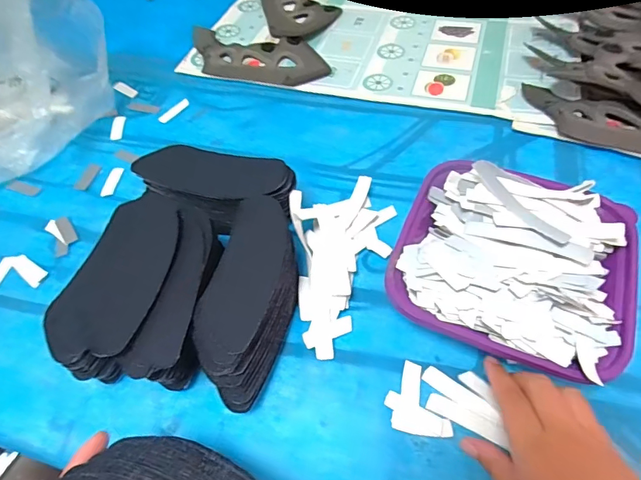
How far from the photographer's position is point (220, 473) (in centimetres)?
24.3

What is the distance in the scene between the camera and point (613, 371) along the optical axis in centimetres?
29.0

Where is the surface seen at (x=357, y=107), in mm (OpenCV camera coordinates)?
(48, -173, 547)

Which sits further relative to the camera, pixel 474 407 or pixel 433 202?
pixel 433 202

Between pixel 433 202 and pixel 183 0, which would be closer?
pixel 433 202

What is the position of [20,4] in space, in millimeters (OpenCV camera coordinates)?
(-296, -233, 413)

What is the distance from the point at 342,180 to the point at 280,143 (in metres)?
0.103

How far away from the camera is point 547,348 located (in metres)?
0.300

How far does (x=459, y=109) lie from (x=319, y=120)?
7.01 inches

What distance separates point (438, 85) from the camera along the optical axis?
556 millimetres

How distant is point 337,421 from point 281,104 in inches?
16.04

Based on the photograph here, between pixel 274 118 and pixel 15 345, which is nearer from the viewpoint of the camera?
pixel 15 345

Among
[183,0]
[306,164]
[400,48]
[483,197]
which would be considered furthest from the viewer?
[183,0]

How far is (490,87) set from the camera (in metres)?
0.541

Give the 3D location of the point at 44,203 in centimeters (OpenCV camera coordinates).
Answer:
(-31.9, -4.2, 48.2)

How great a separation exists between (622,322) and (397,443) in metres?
0.191

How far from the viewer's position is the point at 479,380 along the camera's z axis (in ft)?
1.067

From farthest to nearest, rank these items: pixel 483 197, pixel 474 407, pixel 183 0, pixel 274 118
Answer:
pixel 183 0
pixel 274 118
pixel 483 197
pixel 474 407

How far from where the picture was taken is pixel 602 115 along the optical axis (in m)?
0.487

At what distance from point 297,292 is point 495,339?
6.64 inches

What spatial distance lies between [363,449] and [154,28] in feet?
2.493

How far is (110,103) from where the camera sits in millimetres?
572

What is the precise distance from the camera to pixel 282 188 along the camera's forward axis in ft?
1.271
